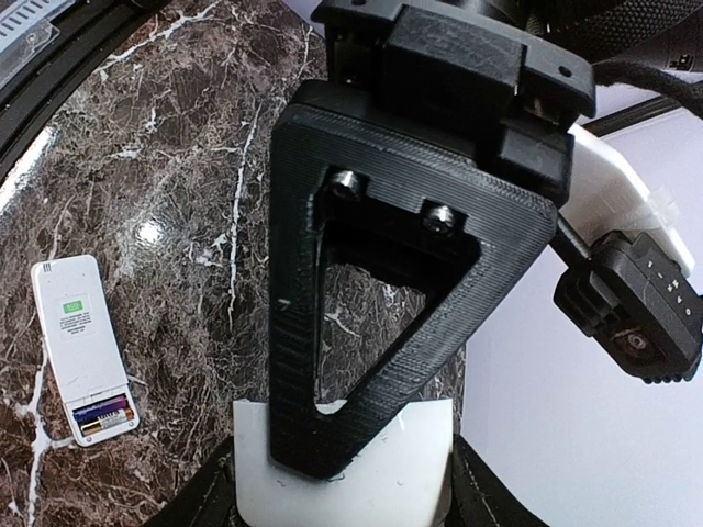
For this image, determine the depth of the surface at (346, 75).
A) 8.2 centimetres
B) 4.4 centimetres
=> A
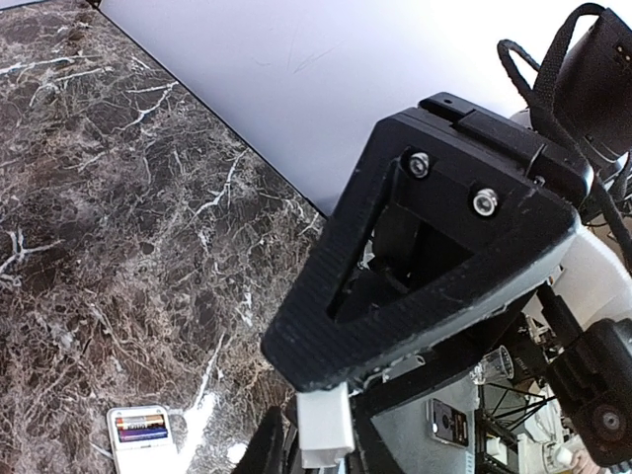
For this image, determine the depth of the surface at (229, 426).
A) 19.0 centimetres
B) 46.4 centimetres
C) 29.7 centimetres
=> C
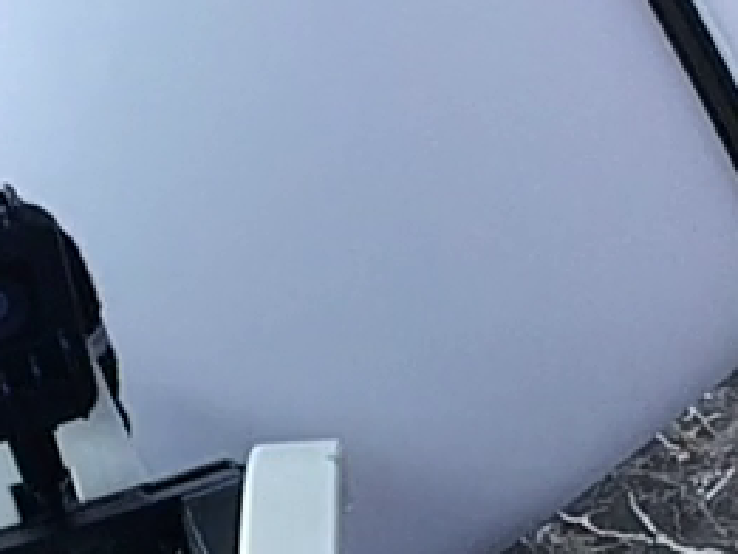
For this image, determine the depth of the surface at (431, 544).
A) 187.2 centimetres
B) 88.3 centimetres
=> B
